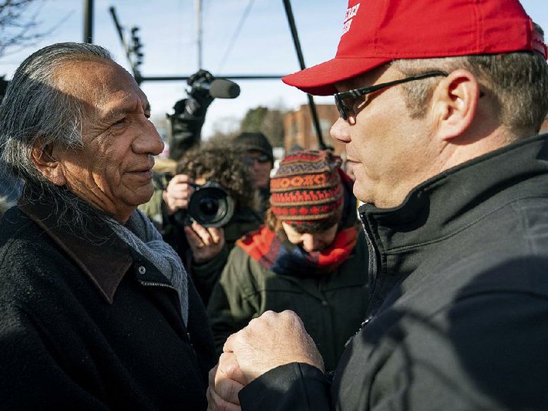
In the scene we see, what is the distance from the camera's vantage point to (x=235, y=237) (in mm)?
3892

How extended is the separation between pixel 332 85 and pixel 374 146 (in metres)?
0.25

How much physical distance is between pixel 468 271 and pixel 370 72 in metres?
0.61

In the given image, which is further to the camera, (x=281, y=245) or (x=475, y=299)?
(x=281, y=245)

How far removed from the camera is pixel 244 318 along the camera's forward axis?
9.73ft

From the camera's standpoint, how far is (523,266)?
1.09 m

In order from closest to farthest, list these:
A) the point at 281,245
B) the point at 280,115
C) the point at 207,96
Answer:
the point at 281,245 < the point at 207,96 < the point at 280,115

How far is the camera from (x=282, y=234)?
10.0 feet

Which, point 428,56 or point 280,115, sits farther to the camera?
point 280,115

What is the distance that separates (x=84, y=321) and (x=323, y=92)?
98 centimetres

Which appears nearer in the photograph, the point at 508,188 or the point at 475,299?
the point at 475,299

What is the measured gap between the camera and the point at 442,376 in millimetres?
1026

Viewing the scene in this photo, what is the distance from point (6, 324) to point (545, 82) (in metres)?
1.52

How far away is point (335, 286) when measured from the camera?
115 inches

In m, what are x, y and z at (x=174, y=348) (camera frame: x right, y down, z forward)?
(-0.34, 0.49, 1.84)

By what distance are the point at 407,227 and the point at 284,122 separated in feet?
155

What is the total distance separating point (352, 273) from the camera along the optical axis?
2.99 meters

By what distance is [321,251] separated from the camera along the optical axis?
297 centimetres

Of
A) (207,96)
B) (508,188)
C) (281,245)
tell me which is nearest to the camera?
(508,188)

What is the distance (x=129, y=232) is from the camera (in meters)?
1.96

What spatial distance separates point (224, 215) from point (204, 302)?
0.78 meters

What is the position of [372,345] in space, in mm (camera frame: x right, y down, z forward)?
(213, 303, 1176)

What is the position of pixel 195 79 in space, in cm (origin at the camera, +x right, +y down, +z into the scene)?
(-55, -88, 377)
